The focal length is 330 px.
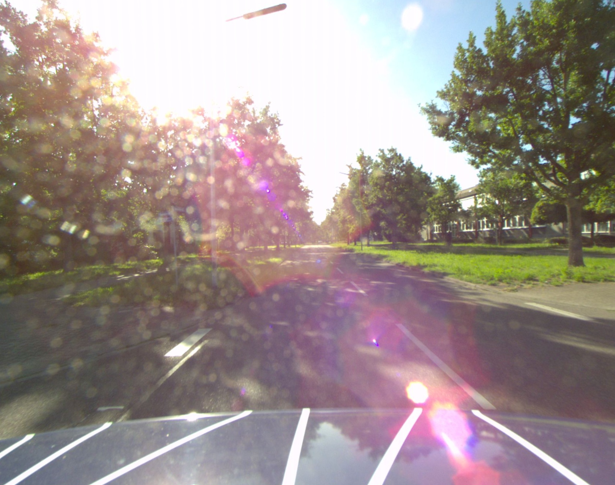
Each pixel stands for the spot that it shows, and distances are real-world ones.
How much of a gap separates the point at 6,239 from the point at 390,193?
1149 inches

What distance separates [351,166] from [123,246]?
99.3ft

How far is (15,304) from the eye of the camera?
9.75 metres

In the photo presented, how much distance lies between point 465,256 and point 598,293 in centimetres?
1425

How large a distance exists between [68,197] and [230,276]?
8.02m

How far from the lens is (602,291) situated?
8.89 meters

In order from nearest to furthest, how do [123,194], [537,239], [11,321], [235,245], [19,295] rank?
1. [11,321]
2. [19,295]
3. [123,194]
4. [537,239]
5. [235,245]

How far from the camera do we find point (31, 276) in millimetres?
16277

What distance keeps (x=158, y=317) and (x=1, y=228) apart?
14.9 metres

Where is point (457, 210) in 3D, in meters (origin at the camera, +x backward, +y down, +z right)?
(-41.45, -4.08, 18.88)

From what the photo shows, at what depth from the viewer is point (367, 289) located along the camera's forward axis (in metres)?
10.9

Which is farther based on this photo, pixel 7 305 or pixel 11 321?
pixel 7 305

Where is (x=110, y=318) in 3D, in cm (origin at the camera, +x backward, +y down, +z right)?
(-761, 175, -453)

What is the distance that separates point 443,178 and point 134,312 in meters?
42.6

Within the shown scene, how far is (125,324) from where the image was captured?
278 inches

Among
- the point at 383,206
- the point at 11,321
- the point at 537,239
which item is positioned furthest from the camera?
the point at 537,239

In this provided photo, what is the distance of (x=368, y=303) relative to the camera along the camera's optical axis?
8487 mm

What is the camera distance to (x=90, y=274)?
16.6 meters

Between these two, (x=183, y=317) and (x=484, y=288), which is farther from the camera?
(x=484, y=288)

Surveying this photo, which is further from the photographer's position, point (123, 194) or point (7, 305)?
point (123, 194)

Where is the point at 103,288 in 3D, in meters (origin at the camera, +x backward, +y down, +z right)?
(-12.75, 1.77, -7.90)

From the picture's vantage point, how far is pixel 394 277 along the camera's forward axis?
14.1 metres

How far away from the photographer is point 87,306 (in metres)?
8.71
